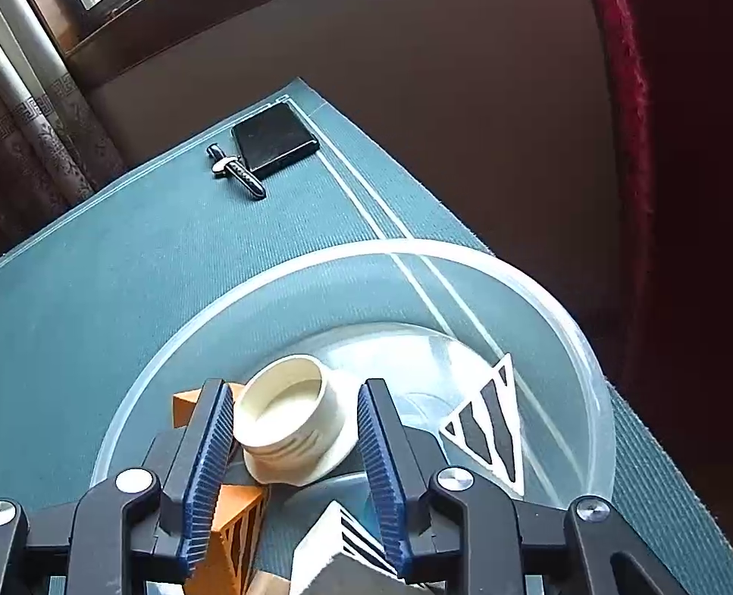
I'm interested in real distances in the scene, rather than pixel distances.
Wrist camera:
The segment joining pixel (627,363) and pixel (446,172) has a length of 43.3 cm.
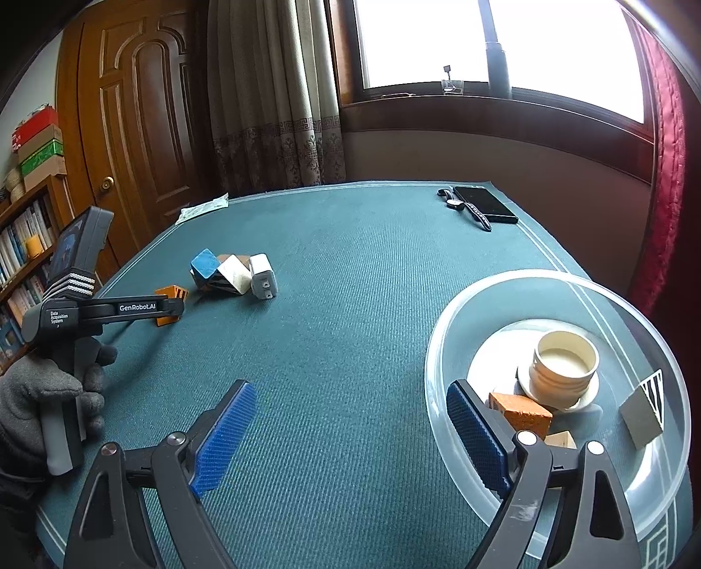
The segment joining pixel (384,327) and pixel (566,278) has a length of 17.4 cm.
